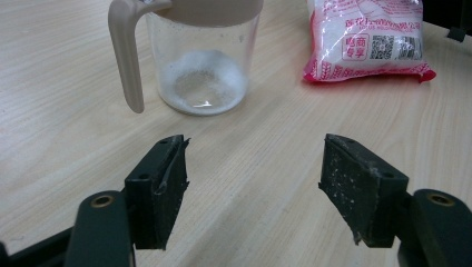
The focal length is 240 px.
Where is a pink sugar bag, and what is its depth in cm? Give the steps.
Position in the image: (366, 30)
Edge pixels: (313, 41), (421, 41)
Size in the image = 421 - 313 = 108 px
True size ≈ 10.8 cm
Depth = focal length · true size / size in the image = 240 · 10.8 / 108 = 24.0 cm
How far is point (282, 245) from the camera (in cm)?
13.4
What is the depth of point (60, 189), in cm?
14.1
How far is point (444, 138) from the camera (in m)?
0.211
